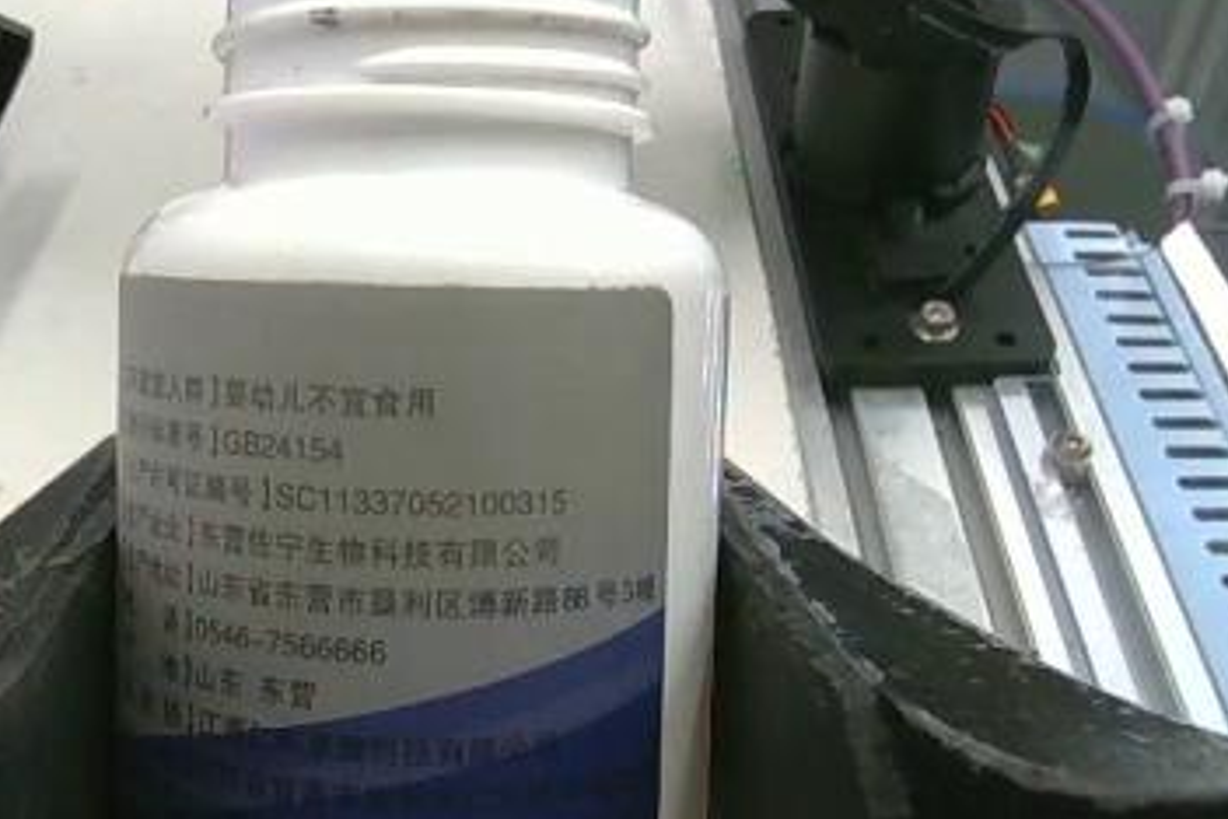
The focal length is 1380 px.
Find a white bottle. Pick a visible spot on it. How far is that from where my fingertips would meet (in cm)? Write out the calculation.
Where the fingertips would meet: at (418, 471), depth ≈ 14.9 cm
White bottle: at (421, 358), depth ≈ 9.4 cm
Ahead = object depth - fingertip depth = 9.4 - 14.9 = -5.5 cm
Right of the fingertips ≈ 0.0 cm
Down from the fingertips ≈ -1.4 cm
Total distance = √(ahead² + right² + down²) = √((-5.5)² + 0.0² + (-1.4)²) = 5.7 cm
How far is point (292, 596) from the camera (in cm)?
9.6
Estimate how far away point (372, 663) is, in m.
0.095
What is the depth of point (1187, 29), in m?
0.540
